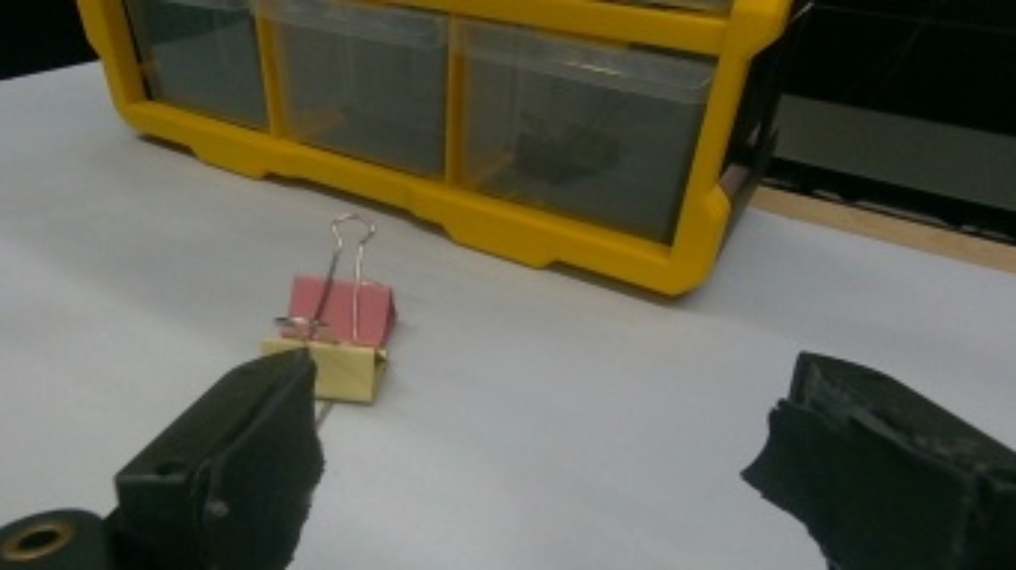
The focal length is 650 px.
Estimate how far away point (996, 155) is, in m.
1.311
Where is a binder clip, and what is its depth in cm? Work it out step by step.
Location: (337, 322)
Edges: (295, 284), (388, 331)
Apparent size = √((388 − 295)² + (331 − 284)²) = 104 px
True size ≈ 4.4 cm
Depth = focal length × true size ÷ apparent size = 650 × 4.4 ÷ 104 = 27.5 cm
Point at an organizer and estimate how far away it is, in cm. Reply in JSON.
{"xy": [548, 123], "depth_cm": 29.2}
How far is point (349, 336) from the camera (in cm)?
25.6
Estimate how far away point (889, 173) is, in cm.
142.3
